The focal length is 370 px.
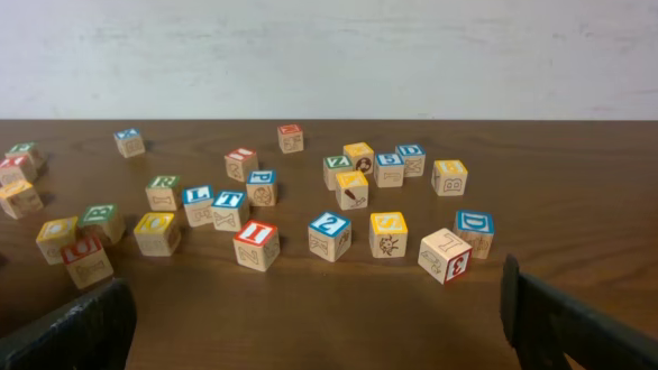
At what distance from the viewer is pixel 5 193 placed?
1.250 ft

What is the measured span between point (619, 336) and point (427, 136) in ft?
1.622

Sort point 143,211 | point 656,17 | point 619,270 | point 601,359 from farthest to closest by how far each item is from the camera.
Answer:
point 656,17 → point 143,211 → point 619,270 → point 601,359

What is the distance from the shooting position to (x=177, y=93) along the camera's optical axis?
60.2 centimetres

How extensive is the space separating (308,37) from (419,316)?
43.1cm

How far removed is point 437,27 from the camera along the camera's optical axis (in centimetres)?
53.1

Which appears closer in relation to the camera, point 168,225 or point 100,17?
point 168,225

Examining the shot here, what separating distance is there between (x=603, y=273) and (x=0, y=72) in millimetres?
885

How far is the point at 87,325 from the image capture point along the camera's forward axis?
73 mm

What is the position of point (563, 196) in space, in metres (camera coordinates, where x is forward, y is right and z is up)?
(0.406, 0.256, -0.013)

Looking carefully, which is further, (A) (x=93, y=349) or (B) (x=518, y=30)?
(B) (x=518, y=30)

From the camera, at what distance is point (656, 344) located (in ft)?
0.211

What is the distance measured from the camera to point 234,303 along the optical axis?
29.4cm

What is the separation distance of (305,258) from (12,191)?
33.5 centimetres

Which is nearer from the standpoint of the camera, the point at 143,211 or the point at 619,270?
the point at 619,270

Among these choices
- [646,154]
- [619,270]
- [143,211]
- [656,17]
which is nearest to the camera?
[619,270]

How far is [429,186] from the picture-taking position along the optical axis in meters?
0.429

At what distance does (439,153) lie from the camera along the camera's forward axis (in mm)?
496

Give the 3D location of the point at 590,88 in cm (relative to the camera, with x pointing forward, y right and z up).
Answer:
(56.7, 40.0, 14.9)

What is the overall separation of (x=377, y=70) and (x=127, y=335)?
1.771 feet

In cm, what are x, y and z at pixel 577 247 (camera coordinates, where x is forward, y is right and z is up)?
(33.9, 22.7, -5.7)

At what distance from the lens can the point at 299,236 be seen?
1.183 feet

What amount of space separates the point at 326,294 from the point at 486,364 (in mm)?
123
